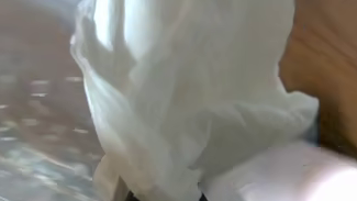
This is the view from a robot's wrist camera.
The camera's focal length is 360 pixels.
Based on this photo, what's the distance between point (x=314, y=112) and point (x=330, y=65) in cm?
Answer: 4.7
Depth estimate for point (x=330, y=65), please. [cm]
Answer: 32.6
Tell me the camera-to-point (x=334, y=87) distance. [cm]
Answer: 32.6
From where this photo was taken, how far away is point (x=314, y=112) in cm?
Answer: 31.8
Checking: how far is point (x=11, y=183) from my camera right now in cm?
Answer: 27.0
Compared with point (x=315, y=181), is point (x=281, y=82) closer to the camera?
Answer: No
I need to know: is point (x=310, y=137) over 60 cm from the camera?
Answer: No
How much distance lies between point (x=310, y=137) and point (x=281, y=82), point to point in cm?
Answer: 5.3
